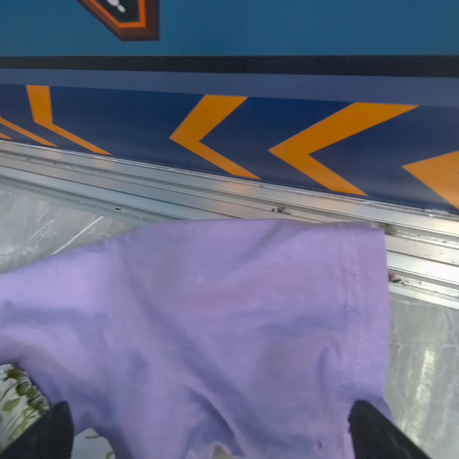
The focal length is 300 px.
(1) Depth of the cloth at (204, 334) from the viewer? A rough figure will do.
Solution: ~18 cm.
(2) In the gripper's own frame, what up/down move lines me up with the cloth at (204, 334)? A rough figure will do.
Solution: Down 4 cm.
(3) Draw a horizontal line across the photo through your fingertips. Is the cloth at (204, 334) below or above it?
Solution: Above.
